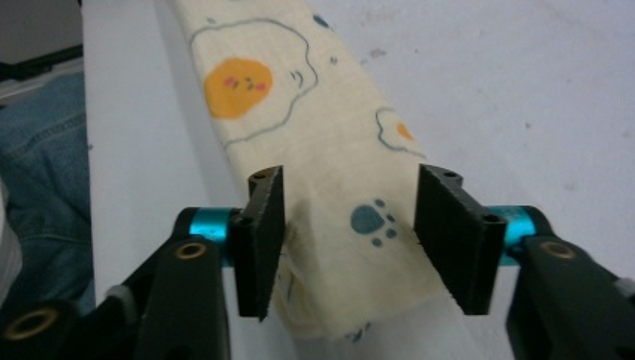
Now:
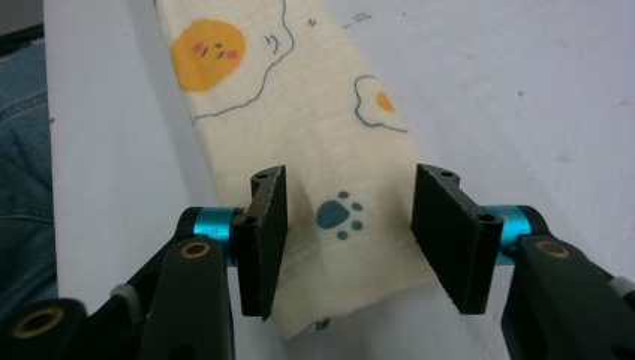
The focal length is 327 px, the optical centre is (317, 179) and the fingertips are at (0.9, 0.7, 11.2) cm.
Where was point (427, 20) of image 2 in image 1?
[438, 56]
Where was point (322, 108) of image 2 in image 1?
[346, 133]
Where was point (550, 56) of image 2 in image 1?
[554, 90]
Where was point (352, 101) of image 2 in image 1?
[374, 129]
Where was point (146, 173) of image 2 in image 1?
[176, 196]
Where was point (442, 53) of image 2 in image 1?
[453, 87]
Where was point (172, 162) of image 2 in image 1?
[202, 186]
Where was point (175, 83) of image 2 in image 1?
[207, 112]
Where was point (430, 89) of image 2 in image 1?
[443, 120]
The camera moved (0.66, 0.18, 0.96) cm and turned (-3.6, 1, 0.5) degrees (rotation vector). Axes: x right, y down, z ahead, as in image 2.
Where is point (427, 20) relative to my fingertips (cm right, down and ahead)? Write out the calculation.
Match in image 1: (438, 56)
Lens distortion: small
Without the rotation = (438, 56) rotated by (3.6, -1, -0.5) degrees = (433, 32)
Parallax in y = 32 − 20 = 12 px
Pixels from centre = 32 − 179 = -147 px
Depth = (focal length × move down − pixels from centre × move ahead) / parallax = (327 × 0.18 − (-147) × 0.96) / 12 = (58.86 − (-141.12)) / 12 = 199.98 / 12 = 16.7 cm
Right of the camera = (x − centre x) × depth / focal length = (427 − 317) × 16.7 / 327 = 5.6 cm
Down from the camera = (y − centre y) × depth / focal length = (20 − 179) × 16.7 / 327 = -8.1 cm
Offset = (right, down, depth) − fingertips = (5.6, -8.1, 16.7) − (0.9, 0.7, 11.2) = (4.7, -8.8, 5.5) cm
Between the fingers? no
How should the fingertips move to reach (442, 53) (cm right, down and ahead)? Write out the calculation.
Match in image 1: (453, 87)
Lens distortion: small
Without the rotation = (453, 87) rotated by (3.6, -1, -0.5) degrees = (448, 64)
Parallax in y = 64 − 53 = 11 px
Pixels from centre = 64 − 179 = -115 px
Depth = (focal length × move down − pixels from centre × move ahead) / parallax = (327 × 0.18 − (-115) × 0.96) / 11 = (58.86 − (-110.4)) / 11 = 169.26 / 11 = 15.4 cm
Right of the camera = (x − centre x) × depth / focal length = (442 − 317) × 15.4 / 327 = 5.9 cm
Down from the camera = (y − centre y) × depth / focal length = (53 − 179) × 15.4 / 327 = -5.9 cm
Offset = (right, down, depth) − fingertips = (5.9, -5.9, 15.4) − (0.9, 0.7, 11.2) = (5.0, -6.6, 4.2) cm
Between the fingers? no
